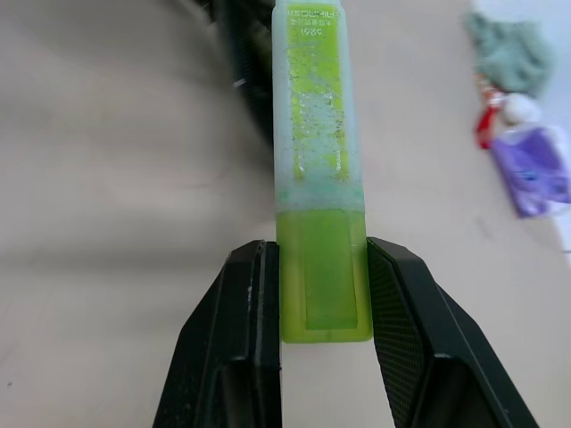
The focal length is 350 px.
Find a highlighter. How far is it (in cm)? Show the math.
Pixel: (314, 161)
Endpoints: (275, 172), (360, 169)
Size in pixels = sqrt((360 - 275)^2 + (172 - 169)^2) = 85 px
Physical size: about 2.4 cm
Depth = focal length * physical size / size in pixels = 350 * 2.4 / 85 = 9.9 cm
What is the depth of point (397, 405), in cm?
7.2
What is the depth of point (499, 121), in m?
0.53
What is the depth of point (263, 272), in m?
0.08
